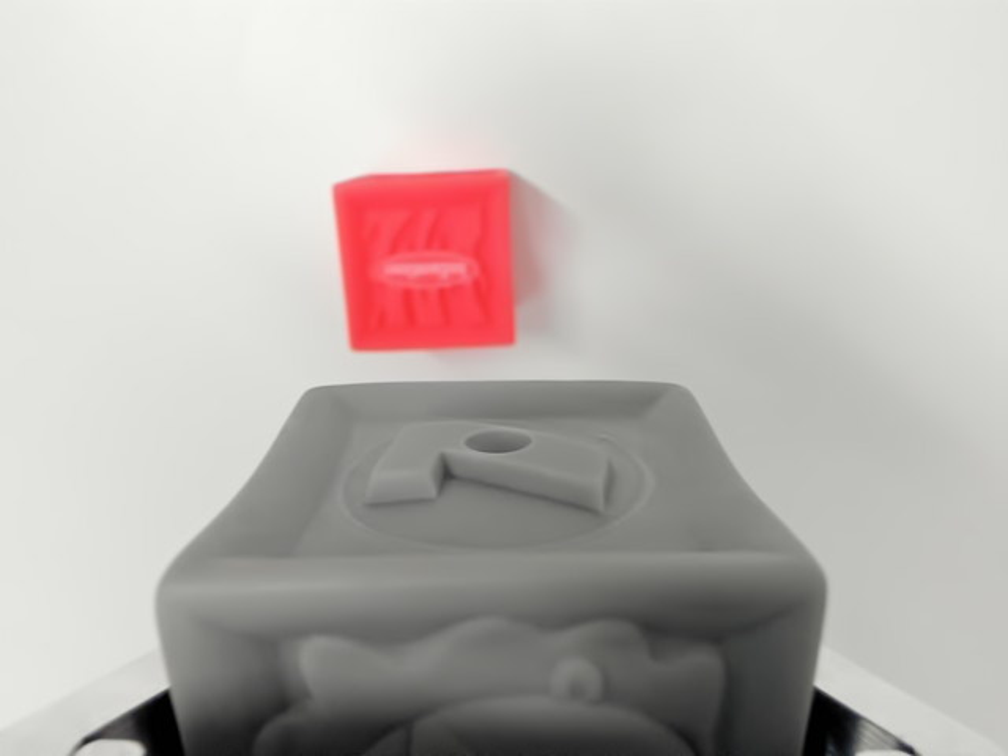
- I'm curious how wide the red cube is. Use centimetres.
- 5.3 cm.
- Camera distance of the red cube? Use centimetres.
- 25.1 cm.
